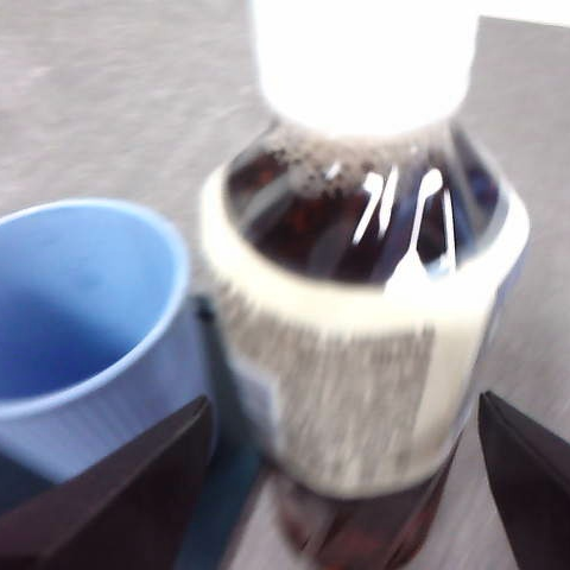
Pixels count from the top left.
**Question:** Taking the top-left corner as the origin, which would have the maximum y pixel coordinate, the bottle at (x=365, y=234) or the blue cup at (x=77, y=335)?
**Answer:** the blue cup

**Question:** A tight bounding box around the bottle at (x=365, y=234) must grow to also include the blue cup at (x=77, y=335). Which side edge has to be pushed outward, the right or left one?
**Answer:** left

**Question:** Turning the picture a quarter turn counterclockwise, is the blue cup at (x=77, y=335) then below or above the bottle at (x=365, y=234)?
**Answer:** below

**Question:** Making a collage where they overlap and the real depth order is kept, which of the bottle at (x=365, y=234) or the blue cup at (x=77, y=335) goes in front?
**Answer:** the bottle

